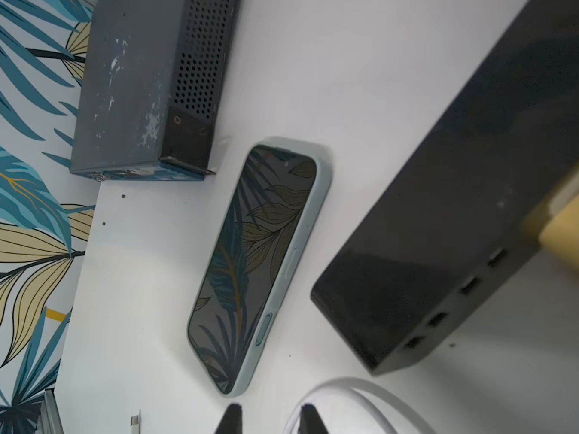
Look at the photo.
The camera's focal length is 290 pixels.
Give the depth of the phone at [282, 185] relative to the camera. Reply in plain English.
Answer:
In camera coordinates, the phone at [282, 185] has a depth of 17.3 centimetres.
